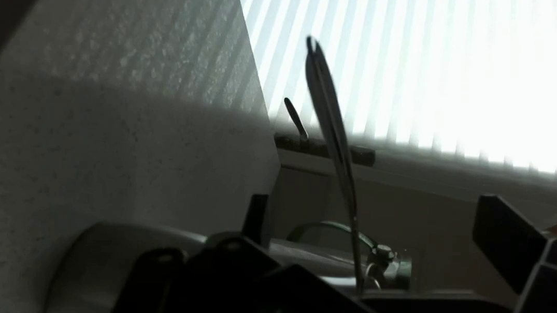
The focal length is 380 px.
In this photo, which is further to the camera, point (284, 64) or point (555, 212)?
point (284, 64)

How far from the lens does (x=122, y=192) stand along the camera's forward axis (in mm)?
247

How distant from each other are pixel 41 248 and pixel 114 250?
34mm

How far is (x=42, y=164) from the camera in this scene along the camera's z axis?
179mm

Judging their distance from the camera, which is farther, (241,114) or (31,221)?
(241,114)

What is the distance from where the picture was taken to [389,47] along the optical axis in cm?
94.1

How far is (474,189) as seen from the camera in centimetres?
80.9

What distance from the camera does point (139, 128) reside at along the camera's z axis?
0.822 ft

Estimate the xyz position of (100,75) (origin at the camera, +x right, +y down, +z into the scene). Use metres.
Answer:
(-0.093, -0.042, 0.203)

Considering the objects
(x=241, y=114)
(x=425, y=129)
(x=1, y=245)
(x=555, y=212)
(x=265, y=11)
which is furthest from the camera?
(x=265, y=11)

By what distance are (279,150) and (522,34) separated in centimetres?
68.1

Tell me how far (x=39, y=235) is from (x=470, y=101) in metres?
0.903

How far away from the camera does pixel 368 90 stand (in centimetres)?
90.3

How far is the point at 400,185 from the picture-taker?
75.5 centimetres

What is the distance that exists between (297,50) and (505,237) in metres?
0.877

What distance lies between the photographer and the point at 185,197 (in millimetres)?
346

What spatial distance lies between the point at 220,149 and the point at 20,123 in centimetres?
25.0

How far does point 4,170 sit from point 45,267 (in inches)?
2.43

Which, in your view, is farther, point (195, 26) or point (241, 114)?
point (241, 114)

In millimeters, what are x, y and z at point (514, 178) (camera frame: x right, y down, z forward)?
(517, 49, 807)

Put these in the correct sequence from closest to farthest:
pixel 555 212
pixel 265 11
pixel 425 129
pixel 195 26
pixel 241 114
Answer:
pixel 195 26
pixel 241 114
pixel 555 212
pixel 425 129
pixel 265 11

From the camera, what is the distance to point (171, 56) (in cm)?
26.9

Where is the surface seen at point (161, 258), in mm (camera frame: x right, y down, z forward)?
(-32, 28, 106)
